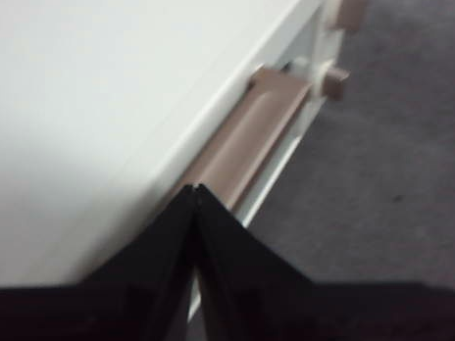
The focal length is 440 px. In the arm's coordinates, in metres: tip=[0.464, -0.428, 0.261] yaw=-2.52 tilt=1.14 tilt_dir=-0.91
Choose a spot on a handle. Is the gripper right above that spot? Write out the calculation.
Handle: at (232, 157)
Going straight down, the gripper lands at: (206, 266)
Gap right in the image: about 0.012 m
Gap up in the image: about 0.056 m
Image right, in the arm's axes = (cos(yaw), sin(yaw)) = (cos(-2.52), sin(-2.52)) = (-0.813, -0.582)
Image up, in the arm's axes = (-sin(yaw), cos(yaw)) = (0.582, -0.813)
Move = gap right * image right + gap up * image up = 0.012 * (-0.813, -0.582) + 0.056 * (0.582, -0.813) = (0.023, -0.053) m
New position = tip + move = (0.464, -0.428) + (0.023, -0.053) = (0.487, -0.481) m
Distance to move = sqrt(0.023^2 + (-0.053)^2) = 0.058 m
Lined up (within 0.02 m)? 0.058 >= 0.02, so no
